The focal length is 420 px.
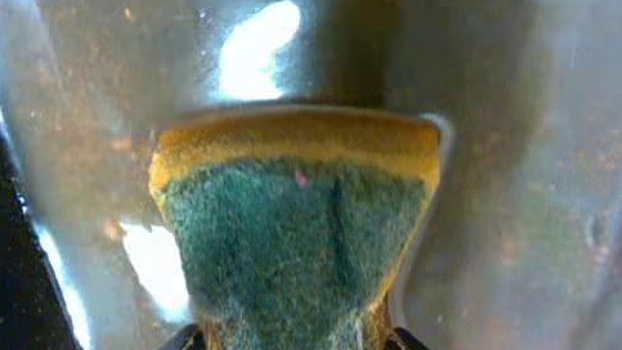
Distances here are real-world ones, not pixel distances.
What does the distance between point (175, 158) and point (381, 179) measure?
38 mm

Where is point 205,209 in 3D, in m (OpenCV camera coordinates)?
(-0.019, 0.006, 0.075)

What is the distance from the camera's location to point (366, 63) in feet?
0.264

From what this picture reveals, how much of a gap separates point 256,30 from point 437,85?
36mm

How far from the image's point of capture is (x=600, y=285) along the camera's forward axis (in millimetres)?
101

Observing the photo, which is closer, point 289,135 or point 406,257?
point 289,135

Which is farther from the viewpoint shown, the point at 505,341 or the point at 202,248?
the point at 505,341

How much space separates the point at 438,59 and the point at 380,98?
0.043ft

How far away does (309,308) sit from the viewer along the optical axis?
7.9cm

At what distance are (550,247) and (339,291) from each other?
5.4 centimetres

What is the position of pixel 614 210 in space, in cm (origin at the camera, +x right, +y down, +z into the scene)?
(6.6, 0.8, 9.3)

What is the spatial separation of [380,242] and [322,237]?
0.011 metres

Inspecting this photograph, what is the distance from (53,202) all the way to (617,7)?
0.403ft

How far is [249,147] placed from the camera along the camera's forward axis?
0.074 meters

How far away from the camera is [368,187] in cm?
7.4

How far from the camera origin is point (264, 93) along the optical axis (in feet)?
0.269

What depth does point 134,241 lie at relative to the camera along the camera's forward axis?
0.326 ft

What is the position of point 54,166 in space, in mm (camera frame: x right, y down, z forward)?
(-58, -2, 92)

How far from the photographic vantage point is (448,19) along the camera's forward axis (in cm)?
8.0

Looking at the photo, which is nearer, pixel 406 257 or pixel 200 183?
pixel 200 183

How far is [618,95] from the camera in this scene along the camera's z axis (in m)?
0.084
